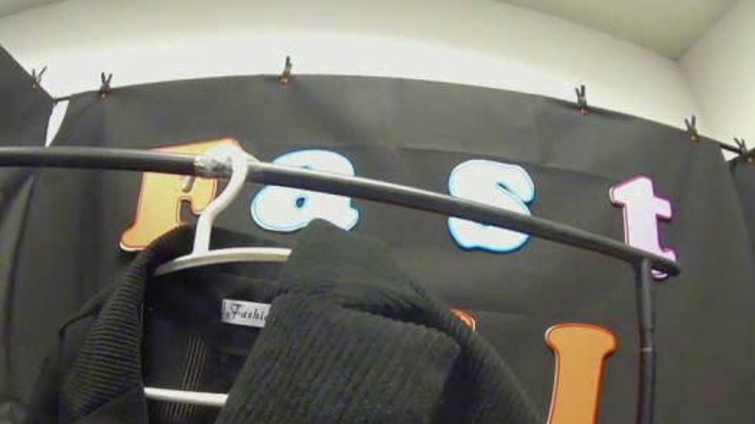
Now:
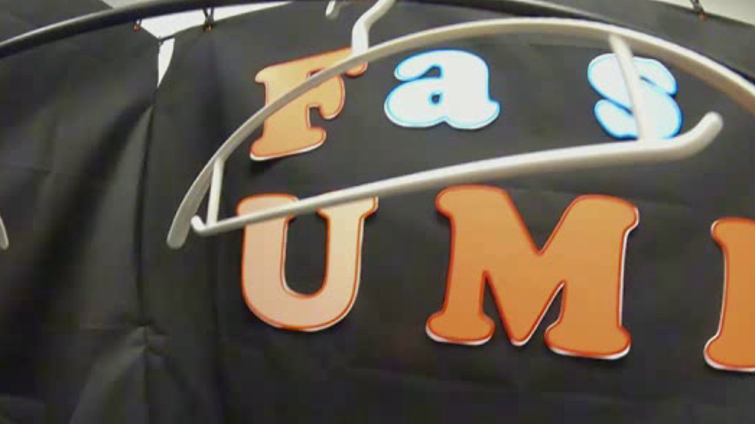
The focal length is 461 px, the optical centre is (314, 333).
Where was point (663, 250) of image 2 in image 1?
[496, 354]
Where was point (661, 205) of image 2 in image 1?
[497, 314]
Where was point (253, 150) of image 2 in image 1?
[123, 240]
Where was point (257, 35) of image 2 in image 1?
[148, 110]
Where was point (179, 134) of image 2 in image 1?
[57, 208]
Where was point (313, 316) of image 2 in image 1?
hidden
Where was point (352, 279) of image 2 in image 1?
hidden
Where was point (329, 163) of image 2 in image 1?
hidden
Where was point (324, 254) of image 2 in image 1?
hidden
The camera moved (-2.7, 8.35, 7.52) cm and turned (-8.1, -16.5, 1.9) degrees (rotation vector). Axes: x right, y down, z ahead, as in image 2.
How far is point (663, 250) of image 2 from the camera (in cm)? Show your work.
In image 1: (496, 354)
Lens distortion: too large to triangulate
Estimated depth: about 64.4 cm
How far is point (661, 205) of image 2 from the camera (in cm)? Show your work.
In image 1: (497, 314)
Lens distortion: too large to triangulate
Estimated depth: about 64.2 cm
